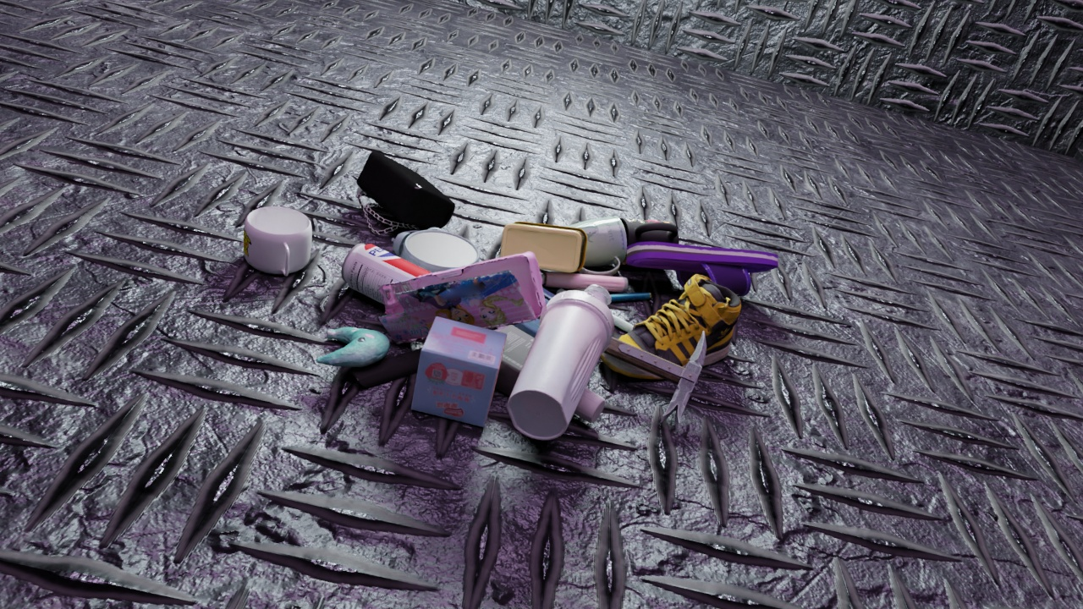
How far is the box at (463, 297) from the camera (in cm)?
97.7
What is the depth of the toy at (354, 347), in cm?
97.8
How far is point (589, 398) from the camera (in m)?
0.985
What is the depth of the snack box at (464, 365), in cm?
94.3
